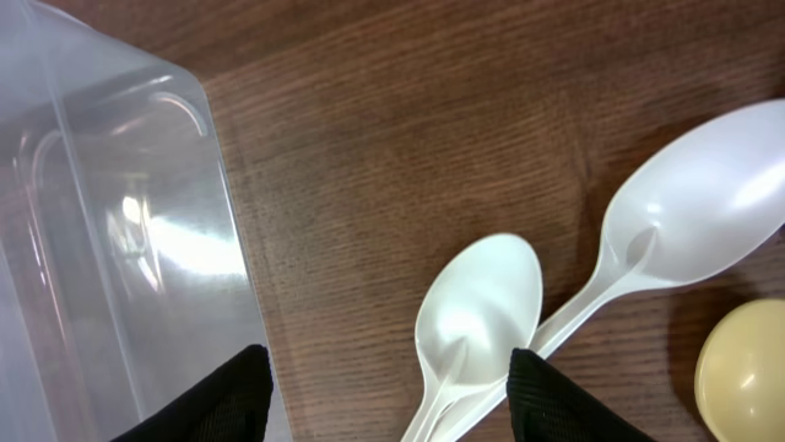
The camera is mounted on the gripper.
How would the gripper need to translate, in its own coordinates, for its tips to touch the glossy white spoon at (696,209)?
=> 9.0 cm to the right, 2.6 cm up and 3.5 cm forward.
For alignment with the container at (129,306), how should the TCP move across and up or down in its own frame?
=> The gripper should go 11.9 cm to the left and 3.9 cm down.
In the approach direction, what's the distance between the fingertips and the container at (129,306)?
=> 7.4 cm or so.
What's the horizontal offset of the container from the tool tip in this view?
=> 11.9 cm to the left, more or less.
